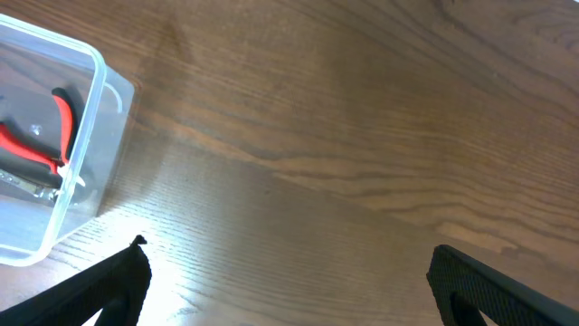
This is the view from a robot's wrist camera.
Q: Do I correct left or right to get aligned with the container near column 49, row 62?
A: Left.
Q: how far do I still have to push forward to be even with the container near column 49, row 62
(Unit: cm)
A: ~25.7cm.
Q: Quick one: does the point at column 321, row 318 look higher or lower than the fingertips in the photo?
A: Lower.
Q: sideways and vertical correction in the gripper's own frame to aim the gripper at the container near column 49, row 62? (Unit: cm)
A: Left 25.9cm, up 3.9cm.
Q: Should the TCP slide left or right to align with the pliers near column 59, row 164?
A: Left.
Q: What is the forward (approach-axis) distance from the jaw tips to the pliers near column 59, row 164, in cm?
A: ~20.9cm.
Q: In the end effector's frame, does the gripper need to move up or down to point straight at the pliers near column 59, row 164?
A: Down.
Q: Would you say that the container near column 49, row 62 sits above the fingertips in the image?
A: Yes.
